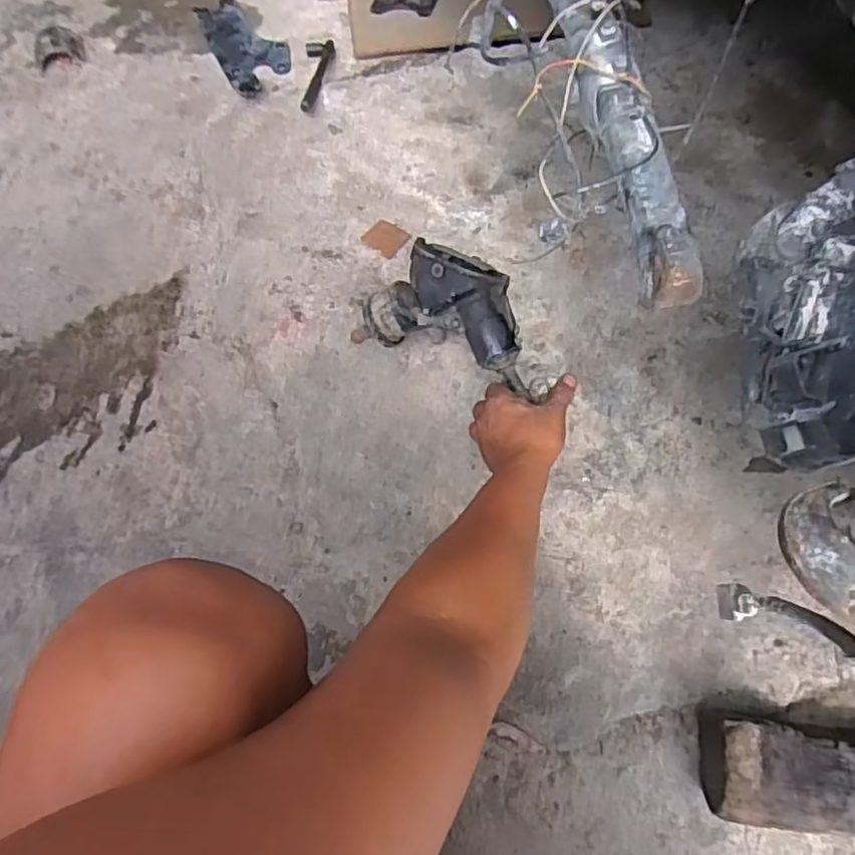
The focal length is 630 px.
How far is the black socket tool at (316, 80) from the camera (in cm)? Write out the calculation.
Edges: (316, 42), (309, 113)
Physical span across the view ~ 11.4 cm
Span in pixels = sqrt((316 - 309)**2 + (113 - 42)**2) = 71 px
Depth = focal length * physical span / span in pixels = 630 * 11.4 / 71 = 101.2 cm
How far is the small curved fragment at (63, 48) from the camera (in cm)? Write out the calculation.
Edges: (34, 48), (85, 48)
Physical span across the view ~ 8.7 cm
Span in pixels = 85 - 34 = 51 px
Depth = focal length * physical span / span in pixels = 630 * 8.7 / 51 = 107.5 cm
